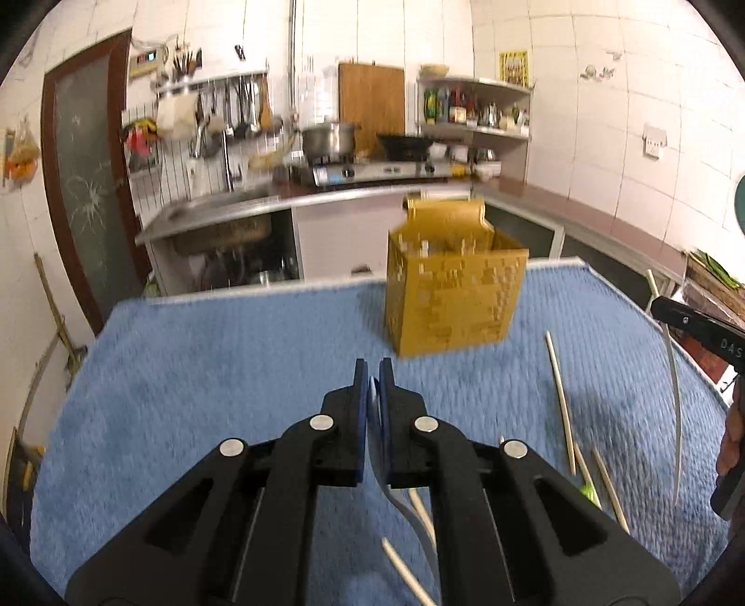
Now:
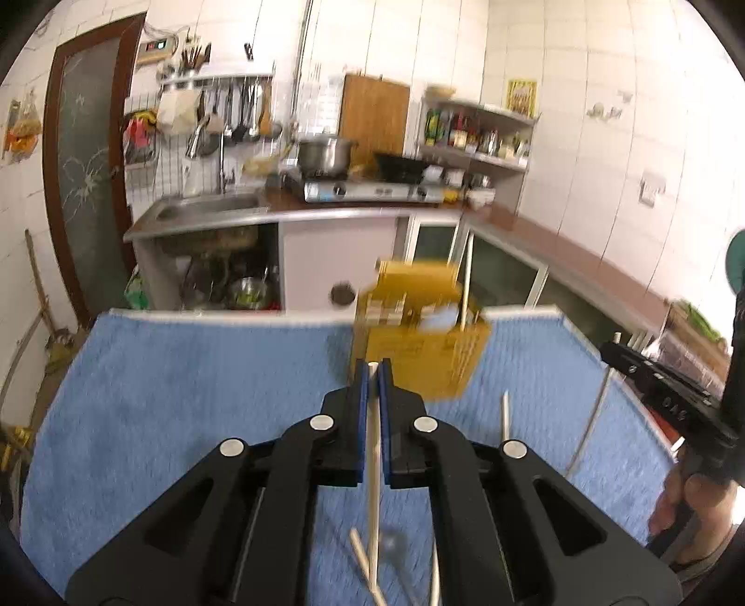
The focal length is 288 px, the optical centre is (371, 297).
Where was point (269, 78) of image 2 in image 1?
[264, 75]
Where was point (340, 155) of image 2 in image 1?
[344, 139]
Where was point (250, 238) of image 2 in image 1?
[263, 230]
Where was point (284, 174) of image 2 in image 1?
[290, 165]
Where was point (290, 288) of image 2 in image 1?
[309, 273]
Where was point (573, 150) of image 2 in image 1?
[572, 113]
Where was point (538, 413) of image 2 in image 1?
[584, 350]
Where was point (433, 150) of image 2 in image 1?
[435, 128]
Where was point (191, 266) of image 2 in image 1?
[206, 268]
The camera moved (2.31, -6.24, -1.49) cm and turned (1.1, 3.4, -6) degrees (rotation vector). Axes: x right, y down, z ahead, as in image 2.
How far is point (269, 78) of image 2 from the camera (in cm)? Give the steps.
In image 1: (264, 75)
Lens distortion: too large to triangulate
Estimated depth ≈ 106.2 cm
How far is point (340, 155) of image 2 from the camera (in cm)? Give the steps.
In image 1: (344, 139)
Lens distortion: too large to triangulate
Estimated depth ≈ 114.3 cm
